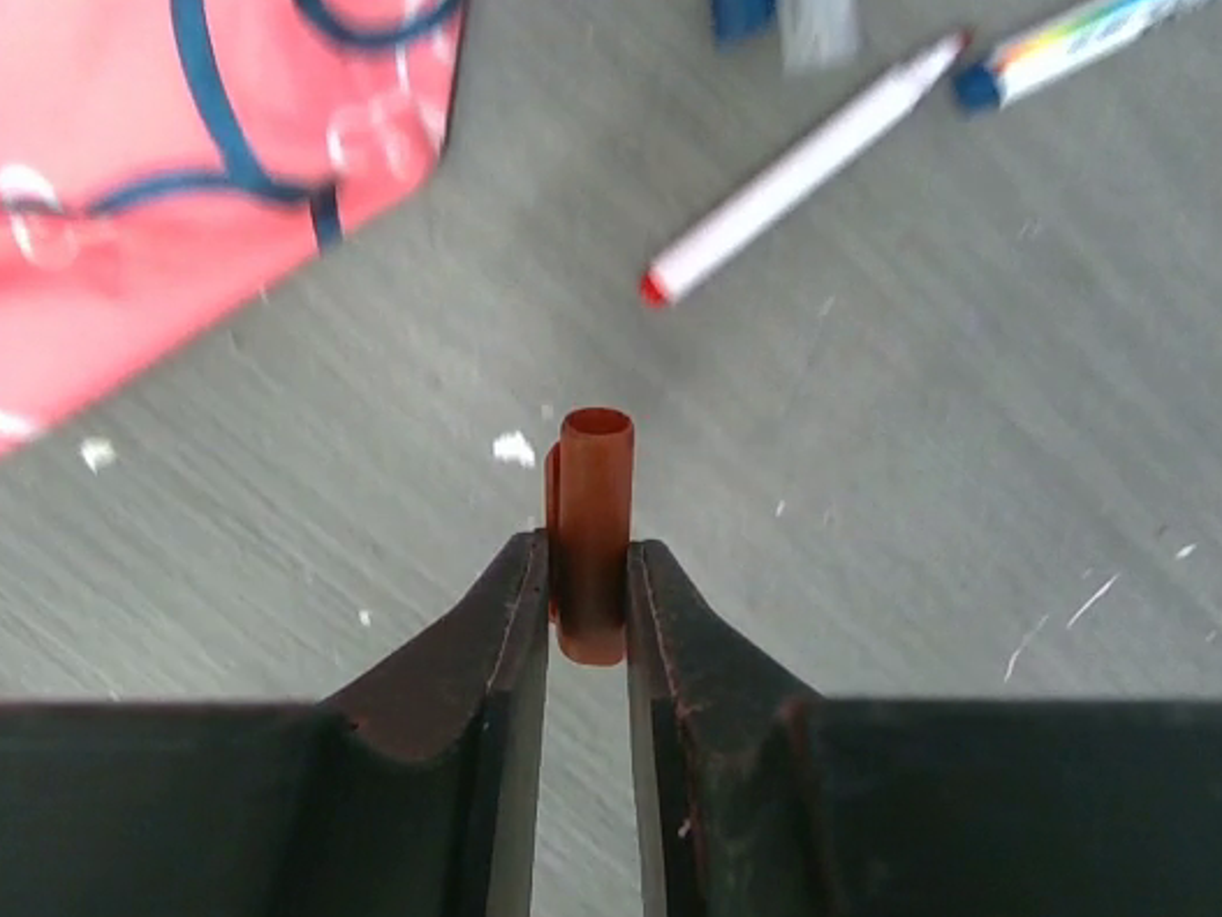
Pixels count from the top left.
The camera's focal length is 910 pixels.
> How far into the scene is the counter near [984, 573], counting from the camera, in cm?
Roughly 23.2 cm.
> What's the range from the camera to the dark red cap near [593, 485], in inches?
Depth: 5.3 in.
